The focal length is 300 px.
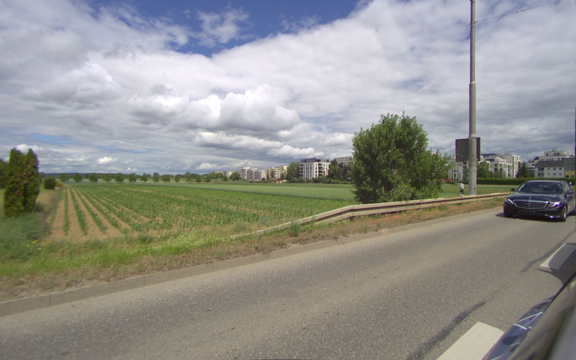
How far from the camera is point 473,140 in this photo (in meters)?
15.7

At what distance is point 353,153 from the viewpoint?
11007 millimetres

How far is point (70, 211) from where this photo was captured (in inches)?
987

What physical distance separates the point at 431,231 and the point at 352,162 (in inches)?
139

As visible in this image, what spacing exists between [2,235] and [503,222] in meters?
17.2

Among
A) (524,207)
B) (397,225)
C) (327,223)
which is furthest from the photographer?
(524,207)

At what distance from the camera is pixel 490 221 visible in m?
10.2

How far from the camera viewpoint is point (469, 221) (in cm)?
1007

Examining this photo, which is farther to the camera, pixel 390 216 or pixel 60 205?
pixel 60 205

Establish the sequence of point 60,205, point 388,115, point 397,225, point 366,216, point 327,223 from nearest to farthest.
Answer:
point 327,223 < point 397,225 < point 366,216 < point 388,115 < point 60,205

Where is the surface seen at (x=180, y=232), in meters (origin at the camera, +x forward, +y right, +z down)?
(12.86, -4.47, 2.33)

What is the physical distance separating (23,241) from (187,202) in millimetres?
19374

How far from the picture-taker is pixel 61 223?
18.1 metres

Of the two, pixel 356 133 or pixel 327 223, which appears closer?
pixel 327 223

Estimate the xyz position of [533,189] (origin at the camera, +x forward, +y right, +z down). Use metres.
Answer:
(12.96, 10.84, 0.55)

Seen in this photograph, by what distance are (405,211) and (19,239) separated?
1351cm

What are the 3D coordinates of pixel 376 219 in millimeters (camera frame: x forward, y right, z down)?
(8661, 2671, 1207)

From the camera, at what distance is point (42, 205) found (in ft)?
78.1

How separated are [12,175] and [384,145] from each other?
19.6 m

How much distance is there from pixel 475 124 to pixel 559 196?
6.00 m

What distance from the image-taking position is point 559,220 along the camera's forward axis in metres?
10.6

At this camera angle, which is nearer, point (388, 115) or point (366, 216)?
point (366, 216)

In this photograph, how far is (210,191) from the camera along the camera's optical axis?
2220 inches
